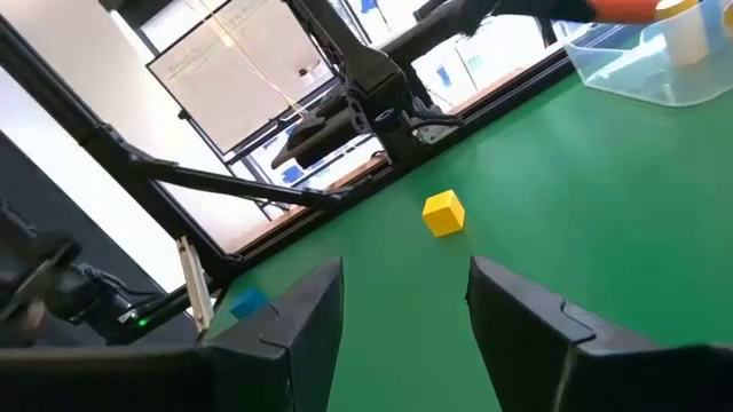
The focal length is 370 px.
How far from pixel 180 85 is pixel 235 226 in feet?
3.560

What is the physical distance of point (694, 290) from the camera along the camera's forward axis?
19.2 cm

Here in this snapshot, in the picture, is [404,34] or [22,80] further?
[404,34]

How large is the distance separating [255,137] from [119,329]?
2.060 m

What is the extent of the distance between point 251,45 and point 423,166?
7.147 feet

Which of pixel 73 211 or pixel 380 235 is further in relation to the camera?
pixel 73 211

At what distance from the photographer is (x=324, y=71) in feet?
7.628

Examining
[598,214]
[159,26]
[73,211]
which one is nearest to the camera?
[598,214]

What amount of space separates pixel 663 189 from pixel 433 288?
0.592ft

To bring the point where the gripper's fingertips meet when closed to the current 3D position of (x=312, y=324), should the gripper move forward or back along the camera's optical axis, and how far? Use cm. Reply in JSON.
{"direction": "back", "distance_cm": 4.0}

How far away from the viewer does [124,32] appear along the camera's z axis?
96.69 inches

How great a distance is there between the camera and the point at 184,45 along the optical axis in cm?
235.7

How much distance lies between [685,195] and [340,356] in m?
0.276

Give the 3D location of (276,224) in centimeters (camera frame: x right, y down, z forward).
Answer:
(-16.7, 3.1, 64.5)

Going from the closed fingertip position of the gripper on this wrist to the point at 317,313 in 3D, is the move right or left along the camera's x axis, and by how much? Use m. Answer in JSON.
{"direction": "left", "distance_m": 0.021}

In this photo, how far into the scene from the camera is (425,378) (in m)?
0.242

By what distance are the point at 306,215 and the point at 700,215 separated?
48.8cm

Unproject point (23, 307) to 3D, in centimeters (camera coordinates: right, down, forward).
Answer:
(-52.2, 15.0, 54.8)

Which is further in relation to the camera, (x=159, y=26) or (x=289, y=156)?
(x=159, y=26)

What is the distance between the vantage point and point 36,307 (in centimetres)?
55.7

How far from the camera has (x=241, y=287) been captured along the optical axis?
560 mm

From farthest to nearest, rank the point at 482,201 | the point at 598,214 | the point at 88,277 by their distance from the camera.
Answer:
the point at 88,277 → the point at 482,201 → the point at 598,214

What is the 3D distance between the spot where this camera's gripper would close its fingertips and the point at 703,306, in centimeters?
17.4

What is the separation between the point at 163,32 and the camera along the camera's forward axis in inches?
102.06

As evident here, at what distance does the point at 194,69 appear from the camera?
240.6 centimetres

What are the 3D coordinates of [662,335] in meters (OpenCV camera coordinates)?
(0.144, 0.064, 0.182)

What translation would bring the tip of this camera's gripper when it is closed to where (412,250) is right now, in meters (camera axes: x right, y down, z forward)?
(0.030, 0.025, 0.267)
